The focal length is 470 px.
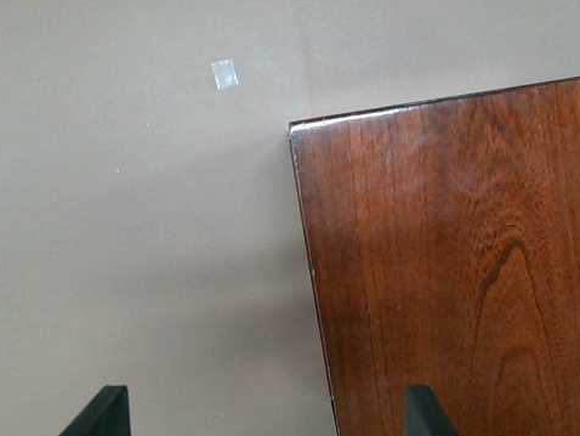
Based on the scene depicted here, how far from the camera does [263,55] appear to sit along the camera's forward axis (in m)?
0.534

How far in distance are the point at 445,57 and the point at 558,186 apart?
247 mm

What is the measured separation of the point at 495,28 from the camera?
536 millimetres

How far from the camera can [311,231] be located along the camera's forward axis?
0.351 metres

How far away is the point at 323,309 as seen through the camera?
0.360 meters

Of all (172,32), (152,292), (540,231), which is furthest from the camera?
(152,292)

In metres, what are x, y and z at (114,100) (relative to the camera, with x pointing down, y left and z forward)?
(-0.133, 0.199, 0.537)

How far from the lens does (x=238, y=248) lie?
56.4cm

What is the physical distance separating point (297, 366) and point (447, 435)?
0.488m

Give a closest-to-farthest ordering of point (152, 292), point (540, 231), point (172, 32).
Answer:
1. point (540, 231)
2. point (172, 32)
3. point (152, 292)

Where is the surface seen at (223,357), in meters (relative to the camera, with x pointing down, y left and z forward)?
(0.174, 0.082, 0.583)

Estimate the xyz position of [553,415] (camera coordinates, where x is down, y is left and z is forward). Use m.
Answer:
(0.163, -0.218, 0.379)

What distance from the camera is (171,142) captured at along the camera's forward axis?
545 mm

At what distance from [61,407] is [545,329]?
0.559 meters

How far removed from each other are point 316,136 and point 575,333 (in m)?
0.260

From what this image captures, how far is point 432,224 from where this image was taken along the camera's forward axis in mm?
353

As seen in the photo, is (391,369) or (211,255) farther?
(211,255)

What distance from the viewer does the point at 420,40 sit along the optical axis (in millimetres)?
536

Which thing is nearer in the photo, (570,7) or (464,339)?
(464,339)

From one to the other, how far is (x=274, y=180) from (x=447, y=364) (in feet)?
0.930

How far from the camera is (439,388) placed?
372mm

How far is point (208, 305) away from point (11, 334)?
24.4cm

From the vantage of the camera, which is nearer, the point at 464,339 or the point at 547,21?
the point at 464,339
